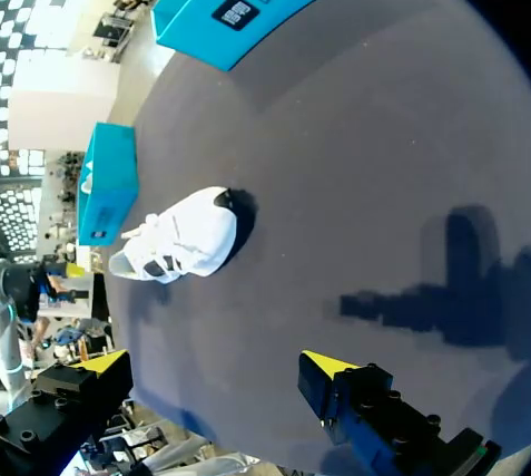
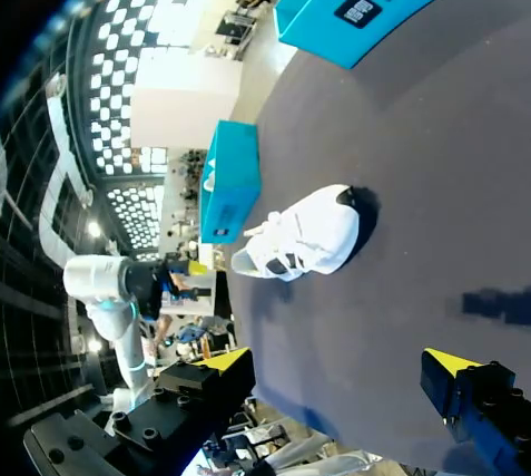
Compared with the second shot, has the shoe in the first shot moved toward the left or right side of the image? Left
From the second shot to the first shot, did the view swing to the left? No
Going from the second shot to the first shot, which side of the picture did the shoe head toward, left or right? Left
